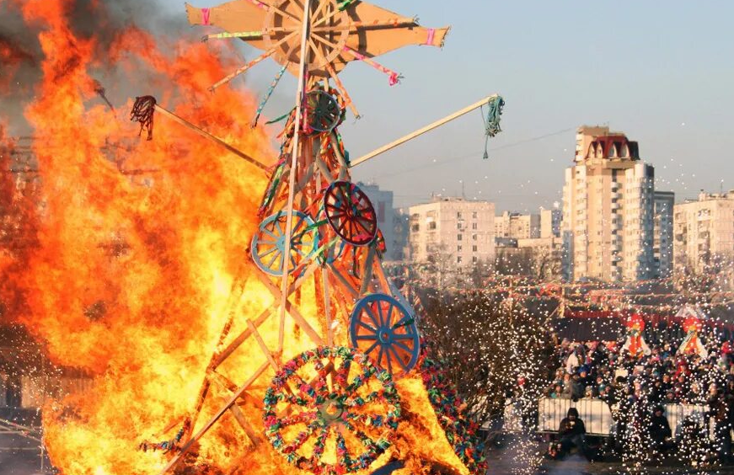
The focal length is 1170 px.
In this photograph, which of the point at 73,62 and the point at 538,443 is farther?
the point at 538,443

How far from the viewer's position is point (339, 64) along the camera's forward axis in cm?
1509

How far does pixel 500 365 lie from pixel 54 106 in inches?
588

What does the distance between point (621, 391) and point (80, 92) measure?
59.9ft

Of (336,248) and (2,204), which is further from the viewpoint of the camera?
(2,204)

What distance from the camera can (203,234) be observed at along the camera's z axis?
15773mm

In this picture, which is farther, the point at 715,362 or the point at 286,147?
the point at 715,362

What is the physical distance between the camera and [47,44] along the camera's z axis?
55.2ft

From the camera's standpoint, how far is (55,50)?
1686 cm

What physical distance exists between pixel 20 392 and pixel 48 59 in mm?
15991

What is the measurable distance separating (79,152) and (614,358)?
79.3ft

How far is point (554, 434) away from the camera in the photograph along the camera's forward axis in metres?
30.9

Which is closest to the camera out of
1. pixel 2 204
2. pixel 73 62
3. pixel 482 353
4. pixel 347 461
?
pixel 347 461

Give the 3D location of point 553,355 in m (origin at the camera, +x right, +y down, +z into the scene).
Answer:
(5.16, 3.28, 32.40)

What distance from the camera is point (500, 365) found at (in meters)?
28.5

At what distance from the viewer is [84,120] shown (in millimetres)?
16768

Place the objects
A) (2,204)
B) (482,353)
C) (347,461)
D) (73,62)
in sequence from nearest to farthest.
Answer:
(347,461)
(73,62)
(2,204)
(482,353)

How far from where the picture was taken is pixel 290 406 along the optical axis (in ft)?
44.1

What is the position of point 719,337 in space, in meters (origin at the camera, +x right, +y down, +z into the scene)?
(13.37, 3.79, 44.40)

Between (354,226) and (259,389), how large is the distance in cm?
251

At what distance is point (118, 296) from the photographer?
21.1 m

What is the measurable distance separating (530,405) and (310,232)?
17369 mm

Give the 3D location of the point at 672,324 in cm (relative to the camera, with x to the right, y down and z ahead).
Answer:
(1170, 335, 4487)
